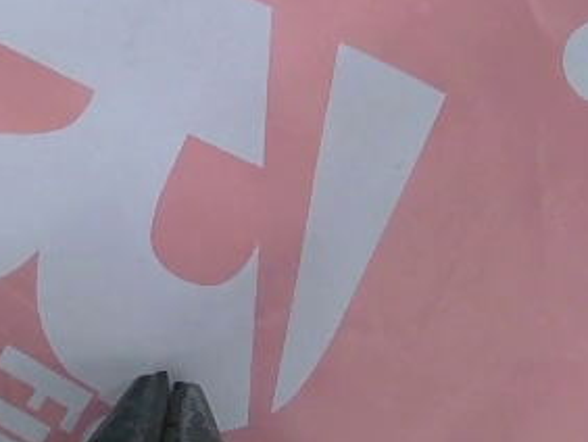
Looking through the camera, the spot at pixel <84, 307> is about 16.3 centimetres away.
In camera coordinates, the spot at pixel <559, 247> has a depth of 18.6 centimetres.
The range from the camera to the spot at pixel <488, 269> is 18.3 centimetres.
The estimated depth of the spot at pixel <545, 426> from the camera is 18.6 centimetres.
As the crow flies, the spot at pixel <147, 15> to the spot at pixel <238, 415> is 8.6 centimetres.
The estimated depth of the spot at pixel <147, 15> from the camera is 16.7 centimetres.
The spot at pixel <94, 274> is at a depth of 16.4 centimetres.
